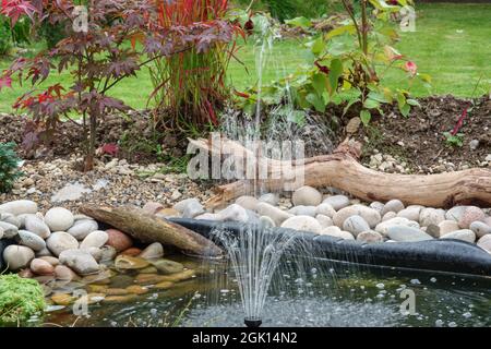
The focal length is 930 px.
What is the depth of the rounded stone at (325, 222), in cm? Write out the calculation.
Endpoints: (319, 214), (328, 226)
Real span ≈ 9.6 cm
Span in pixels = √((328 − 319)² + (226 − 214)²) = 15 px
Distance = focal length × real span / span in pixels = 930 × 9.6 / 15 = 595.2 cm
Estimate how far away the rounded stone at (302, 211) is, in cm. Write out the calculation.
Endpoints: (289, 210), (316, 212)
Real span ≈ 17.5 cm
Span in pixels = √((316 − 289)² + (212 − 210)²) = 27 px
Distance = focal length × real span / span in pixels = 930 × 17.5 / 27 = 602.8 cm
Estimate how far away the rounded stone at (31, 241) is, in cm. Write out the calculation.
Endpoints: (17, 234), (45, 247)
Real span ≈ 17.8 cm
Span in pixels = √((45 − 17)² + (247 − 234)²) = 31 px
Distance = focal length × real span / span in pixels = 930 × 17.8 / 31 = 534.0 cm
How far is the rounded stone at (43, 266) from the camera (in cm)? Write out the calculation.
Endpoints: (29, 264), (54, 269)
Real span ≈ 13.9 cm
Span in pixels = √((54 − 29)² + (269 − 264)²) = 25 px
Distance = focal length × real span / span in pixels = 930 × 13.9 / 25 = 517.1 cm
